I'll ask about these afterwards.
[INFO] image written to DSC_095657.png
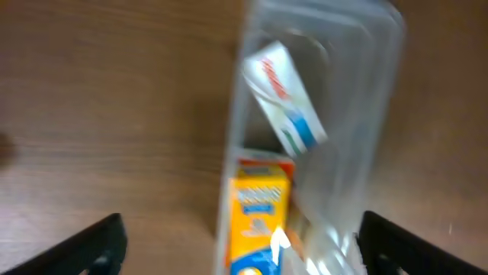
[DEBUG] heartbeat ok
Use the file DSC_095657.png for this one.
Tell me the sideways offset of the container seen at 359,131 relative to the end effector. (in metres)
0.157 m right
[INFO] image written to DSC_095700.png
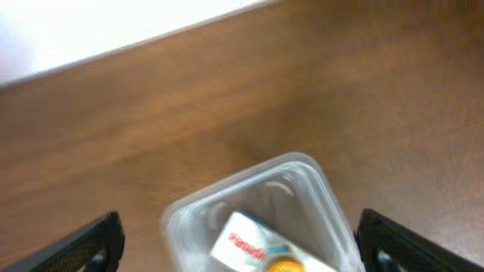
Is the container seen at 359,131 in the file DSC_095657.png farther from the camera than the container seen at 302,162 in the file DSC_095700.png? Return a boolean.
true
